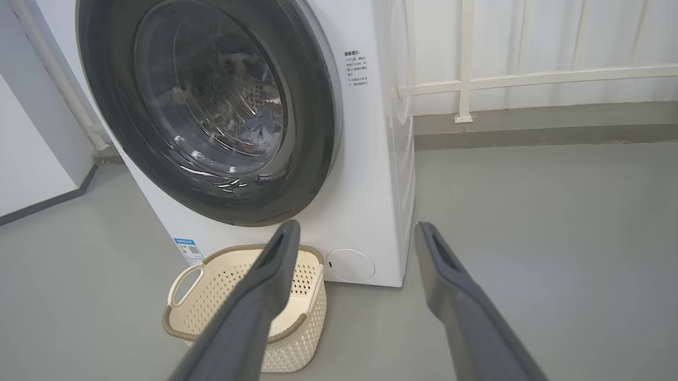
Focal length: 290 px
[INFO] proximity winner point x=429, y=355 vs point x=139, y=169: point x=429, y=355
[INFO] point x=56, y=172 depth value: 1.402 m
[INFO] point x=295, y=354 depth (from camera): 0.486 m
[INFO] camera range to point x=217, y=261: 0.656 m
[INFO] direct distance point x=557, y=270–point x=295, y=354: 0.568 m
